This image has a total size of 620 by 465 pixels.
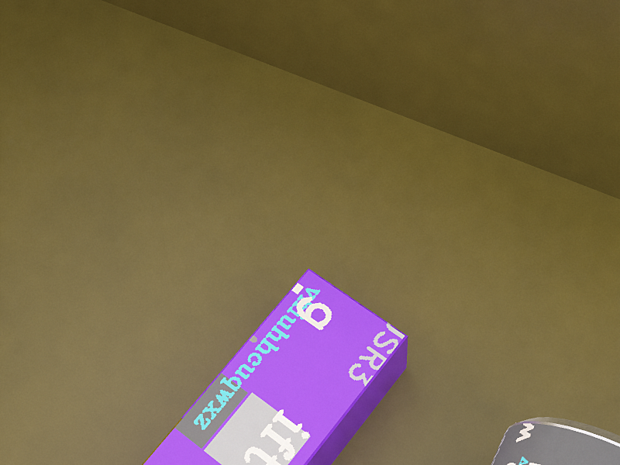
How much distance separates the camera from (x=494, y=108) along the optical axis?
1.490 feet

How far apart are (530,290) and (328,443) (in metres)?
0.12

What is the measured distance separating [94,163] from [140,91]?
0.04 meters

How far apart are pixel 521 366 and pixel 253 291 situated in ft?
0.38

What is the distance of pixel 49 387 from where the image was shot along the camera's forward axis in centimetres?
44.3

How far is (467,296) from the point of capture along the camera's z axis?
450mm

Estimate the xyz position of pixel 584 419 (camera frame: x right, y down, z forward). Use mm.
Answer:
(109, 74, 422)

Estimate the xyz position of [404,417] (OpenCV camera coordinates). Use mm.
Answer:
(38, 74, 427)

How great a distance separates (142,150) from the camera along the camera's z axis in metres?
0.49

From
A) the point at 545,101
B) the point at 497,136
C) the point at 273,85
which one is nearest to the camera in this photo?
the point at 545,101

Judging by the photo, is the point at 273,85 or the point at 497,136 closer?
the point at 497,136

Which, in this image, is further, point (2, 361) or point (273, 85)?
point (273, 85)

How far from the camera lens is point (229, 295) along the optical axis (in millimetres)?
457

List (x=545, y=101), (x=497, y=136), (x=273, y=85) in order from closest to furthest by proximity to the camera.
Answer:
1. (x=545, y=101)
2. (x=497, y=136)
3. (x=273, y=85)

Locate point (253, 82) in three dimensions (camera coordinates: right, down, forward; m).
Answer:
(-0.027, -0.072, 0.509)

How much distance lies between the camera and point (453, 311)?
44.7 cm

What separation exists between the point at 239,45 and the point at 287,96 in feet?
0.12

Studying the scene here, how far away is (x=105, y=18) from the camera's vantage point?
1.748ft

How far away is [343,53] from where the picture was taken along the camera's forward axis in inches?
18.66

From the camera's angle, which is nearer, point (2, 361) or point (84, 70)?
point (2, 361)

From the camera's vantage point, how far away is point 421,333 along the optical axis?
444 millimetres

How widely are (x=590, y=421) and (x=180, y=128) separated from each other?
22.6 cm

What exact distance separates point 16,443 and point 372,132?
20.7 cm
